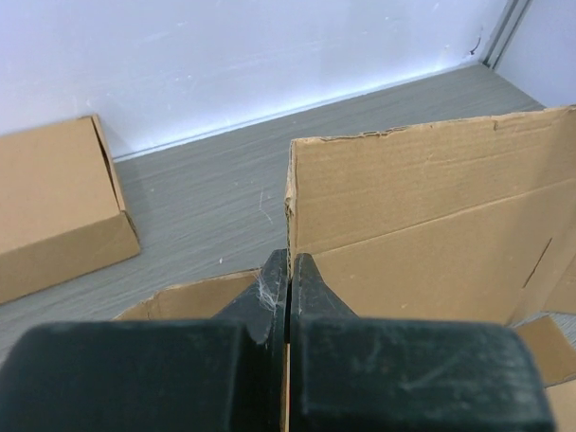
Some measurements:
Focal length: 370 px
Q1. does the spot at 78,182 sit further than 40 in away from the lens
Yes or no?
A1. No

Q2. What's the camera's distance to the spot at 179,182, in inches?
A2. About 19.6 in

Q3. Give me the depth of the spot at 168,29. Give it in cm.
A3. About 45.0 cm

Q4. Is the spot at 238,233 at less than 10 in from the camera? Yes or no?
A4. No

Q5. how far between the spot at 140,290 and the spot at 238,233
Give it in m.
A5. About 0.126 m

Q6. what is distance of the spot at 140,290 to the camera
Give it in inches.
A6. About 15.7 in

